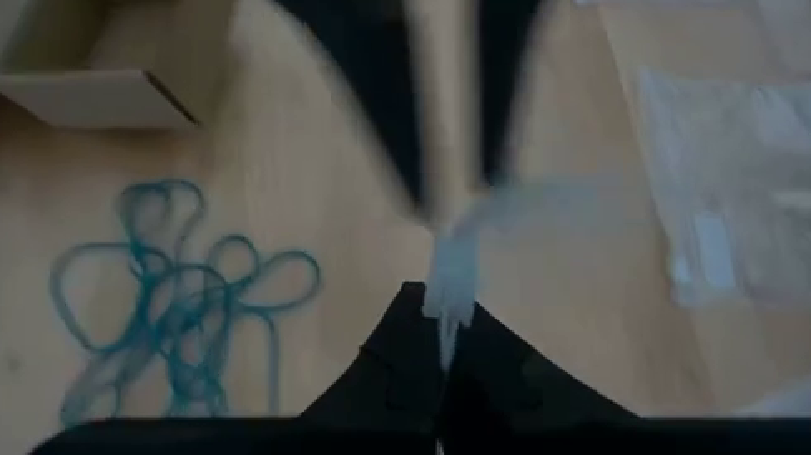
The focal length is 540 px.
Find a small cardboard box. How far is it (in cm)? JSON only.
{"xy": [120, 45], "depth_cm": 36.1}
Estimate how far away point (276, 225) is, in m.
0.322
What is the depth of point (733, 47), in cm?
39.2
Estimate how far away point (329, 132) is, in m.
0.347
